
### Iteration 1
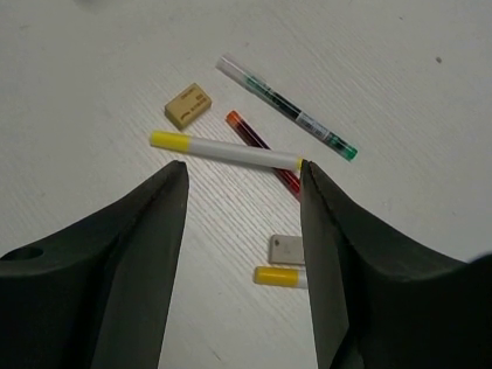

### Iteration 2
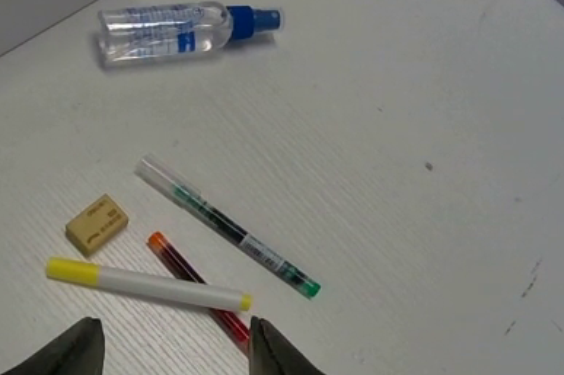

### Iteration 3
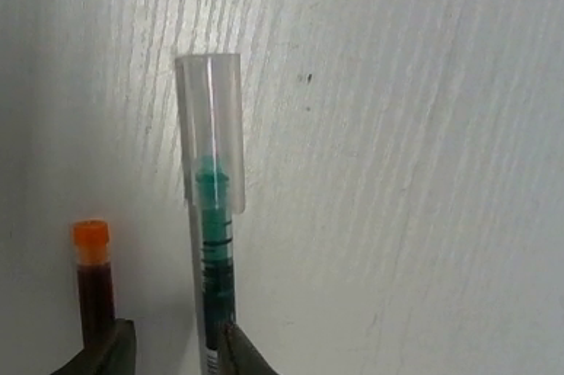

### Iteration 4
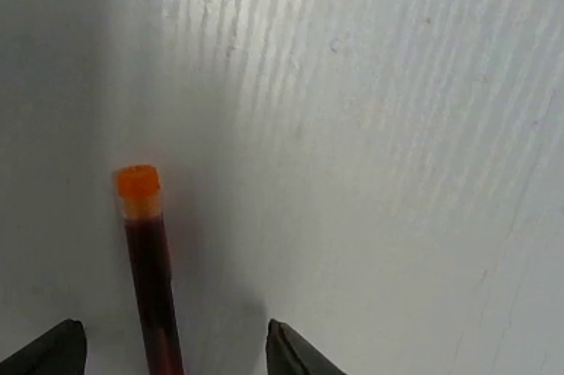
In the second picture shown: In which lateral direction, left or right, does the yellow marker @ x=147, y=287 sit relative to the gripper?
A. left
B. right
A
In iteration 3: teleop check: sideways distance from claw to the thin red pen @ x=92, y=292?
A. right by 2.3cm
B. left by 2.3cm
B
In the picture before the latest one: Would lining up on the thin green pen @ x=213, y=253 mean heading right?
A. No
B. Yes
B
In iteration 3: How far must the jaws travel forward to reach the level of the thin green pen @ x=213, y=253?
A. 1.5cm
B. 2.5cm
B
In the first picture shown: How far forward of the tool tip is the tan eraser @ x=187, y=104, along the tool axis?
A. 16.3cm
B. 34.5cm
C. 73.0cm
A
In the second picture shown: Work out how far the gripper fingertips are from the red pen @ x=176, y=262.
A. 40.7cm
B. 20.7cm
B
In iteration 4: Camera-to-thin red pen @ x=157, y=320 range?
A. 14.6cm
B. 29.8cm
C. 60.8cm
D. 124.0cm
A
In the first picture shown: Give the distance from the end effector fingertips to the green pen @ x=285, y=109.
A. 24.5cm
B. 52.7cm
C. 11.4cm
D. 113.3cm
A
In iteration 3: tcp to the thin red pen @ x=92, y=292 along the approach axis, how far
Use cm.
1.3cm
